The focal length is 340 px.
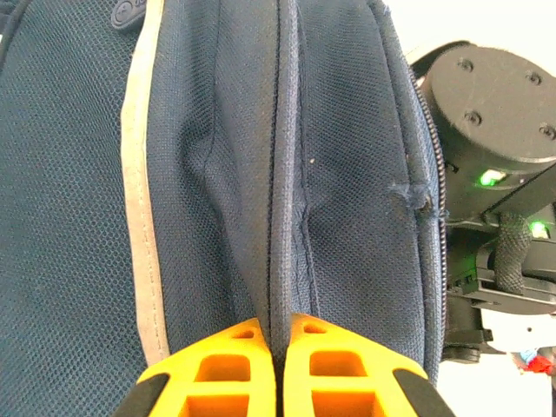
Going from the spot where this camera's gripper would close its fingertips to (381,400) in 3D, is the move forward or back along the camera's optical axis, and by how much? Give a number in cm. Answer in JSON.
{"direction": "back", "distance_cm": 3.8}

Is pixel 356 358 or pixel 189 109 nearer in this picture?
pixel 356 358

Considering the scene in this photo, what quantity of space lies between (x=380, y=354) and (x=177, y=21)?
122 millimetres

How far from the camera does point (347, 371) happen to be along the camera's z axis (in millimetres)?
72

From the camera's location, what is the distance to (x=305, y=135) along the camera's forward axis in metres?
0.121

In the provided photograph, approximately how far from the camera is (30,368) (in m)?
0.116

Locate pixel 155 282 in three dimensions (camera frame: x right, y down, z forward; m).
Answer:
(-0.038, 0.023, 0.107)

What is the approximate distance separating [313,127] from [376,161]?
0.086 feet

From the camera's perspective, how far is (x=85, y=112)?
0.425ft

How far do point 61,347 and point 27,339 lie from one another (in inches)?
0.56

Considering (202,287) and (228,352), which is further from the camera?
(202,287)

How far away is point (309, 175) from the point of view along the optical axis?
119 millimetres

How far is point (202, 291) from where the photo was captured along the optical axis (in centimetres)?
10.8

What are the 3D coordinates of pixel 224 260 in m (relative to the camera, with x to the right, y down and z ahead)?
(-0.016, 0.017, 0.109)

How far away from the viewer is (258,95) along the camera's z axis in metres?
0.089

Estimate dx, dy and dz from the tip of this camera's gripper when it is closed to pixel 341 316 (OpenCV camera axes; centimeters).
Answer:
(2.0, 0.1, 1.8)

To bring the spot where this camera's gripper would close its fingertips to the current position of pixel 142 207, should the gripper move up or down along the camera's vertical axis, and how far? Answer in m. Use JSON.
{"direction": "up", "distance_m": 0.035}

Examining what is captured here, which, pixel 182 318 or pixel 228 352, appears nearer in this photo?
pixel 228 352

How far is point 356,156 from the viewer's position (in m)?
0.112

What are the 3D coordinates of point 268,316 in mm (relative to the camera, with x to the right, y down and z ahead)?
(-2, 25, 80)

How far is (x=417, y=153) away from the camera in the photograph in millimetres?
100

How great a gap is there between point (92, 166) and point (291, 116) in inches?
3.28

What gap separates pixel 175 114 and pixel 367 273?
0.082 m

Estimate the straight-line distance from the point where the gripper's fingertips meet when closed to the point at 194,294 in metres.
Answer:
0.032

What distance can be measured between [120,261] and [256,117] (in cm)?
6.9
